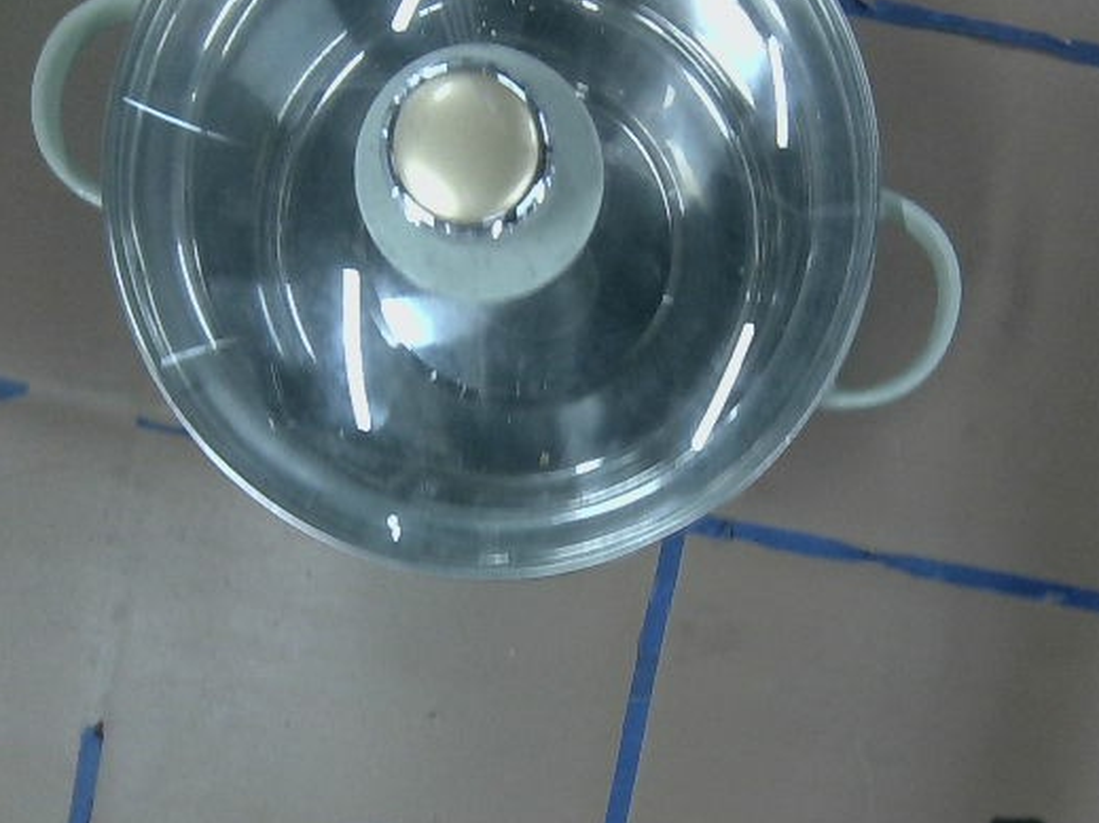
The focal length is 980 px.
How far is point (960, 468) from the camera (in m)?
0.449
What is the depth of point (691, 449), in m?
0.325
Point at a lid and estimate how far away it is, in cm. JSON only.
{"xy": [494, 267], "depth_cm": 27.4}
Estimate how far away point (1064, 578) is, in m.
0.453
